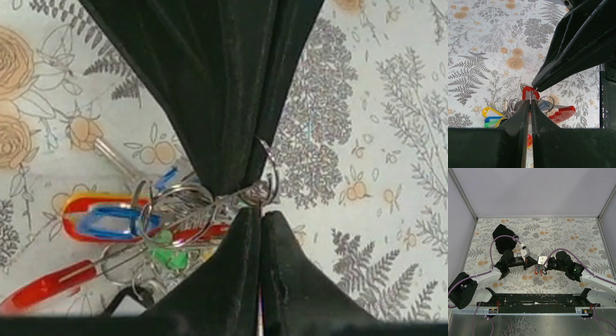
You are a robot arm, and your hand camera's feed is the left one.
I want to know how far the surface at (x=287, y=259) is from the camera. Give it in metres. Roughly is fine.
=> 0.11 metres.
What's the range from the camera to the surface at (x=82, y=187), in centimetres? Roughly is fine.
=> 29 centimetres.
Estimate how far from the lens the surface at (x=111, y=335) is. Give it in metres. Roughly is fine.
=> 0.03 metres.
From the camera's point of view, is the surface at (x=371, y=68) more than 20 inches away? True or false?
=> False.
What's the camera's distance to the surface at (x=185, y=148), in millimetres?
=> 161 millimetres.
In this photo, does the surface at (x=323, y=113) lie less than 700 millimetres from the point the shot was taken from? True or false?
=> True.
